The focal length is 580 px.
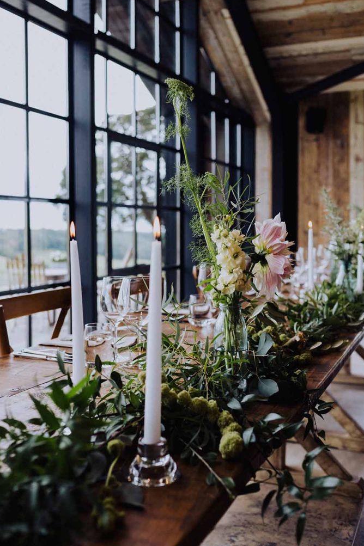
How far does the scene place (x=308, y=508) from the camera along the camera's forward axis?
2355 millimetres

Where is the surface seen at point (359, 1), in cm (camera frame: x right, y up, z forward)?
(146, 224, 472)

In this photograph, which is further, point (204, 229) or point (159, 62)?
point (159, 62)

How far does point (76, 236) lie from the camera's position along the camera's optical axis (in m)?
3.35

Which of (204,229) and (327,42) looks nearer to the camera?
(204,229)

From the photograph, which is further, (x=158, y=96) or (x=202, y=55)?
(x=202, y=55)

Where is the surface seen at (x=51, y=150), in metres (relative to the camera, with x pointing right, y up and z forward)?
(-0.73, 0.69, 3.21)

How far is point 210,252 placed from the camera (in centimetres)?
123

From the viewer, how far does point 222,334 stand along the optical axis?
1228 mm

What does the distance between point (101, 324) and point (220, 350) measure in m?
0.26

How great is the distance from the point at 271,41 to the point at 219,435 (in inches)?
206

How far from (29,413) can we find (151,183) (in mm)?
3285

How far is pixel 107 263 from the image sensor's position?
12.2 feet

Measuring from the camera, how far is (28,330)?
3.08 metres

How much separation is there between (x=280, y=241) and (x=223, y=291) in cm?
16

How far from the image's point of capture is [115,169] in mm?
3777

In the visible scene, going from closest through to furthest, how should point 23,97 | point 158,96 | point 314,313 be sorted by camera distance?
point 314,313, point 23,97, point 158,96

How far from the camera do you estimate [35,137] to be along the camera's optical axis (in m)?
3.06

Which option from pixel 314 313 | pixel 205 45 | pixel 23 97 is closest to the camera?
pixel 314 313

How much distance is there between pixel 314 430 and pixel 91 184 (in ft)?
8.21

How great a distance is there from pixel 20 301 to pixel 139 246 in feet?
6.69

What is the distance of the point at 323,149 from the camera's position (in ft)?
22.7

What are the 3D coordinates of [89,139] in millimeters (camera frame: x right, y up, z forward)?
(-531, 771, 3297)
